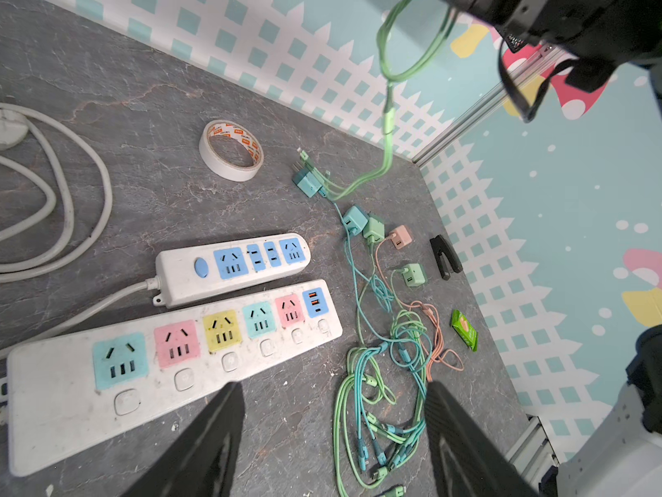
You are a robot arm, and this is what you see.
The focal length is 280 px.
Comparing pixel x=490, y=364 with pixel x=245, y=372, the object at greater depth is pixel x=490, y=364.
The segment joining pixel x=574, y=338 and pixel x=284, y=56 has a length of 83.2 centimeters.
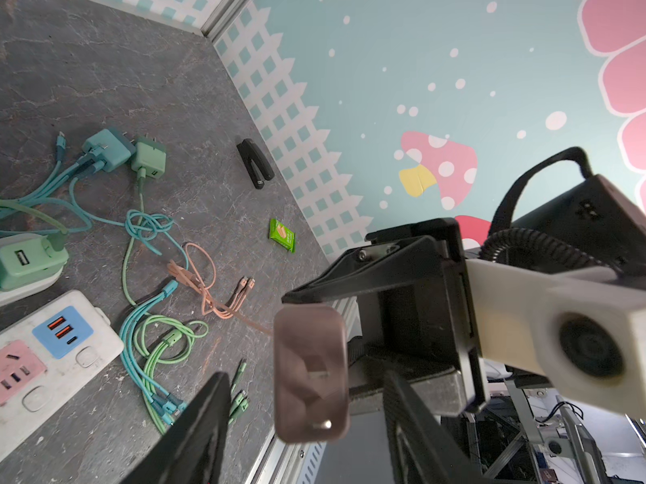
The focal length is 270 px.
Comparing pixel x=229, y=44 with pixel x=132, y=84, the object at greater depth is pixel x=229, y=44.
The segment joining pixel x=194, y=76 and pixel x=34, y=268 has a length of 49.9 centimeters.
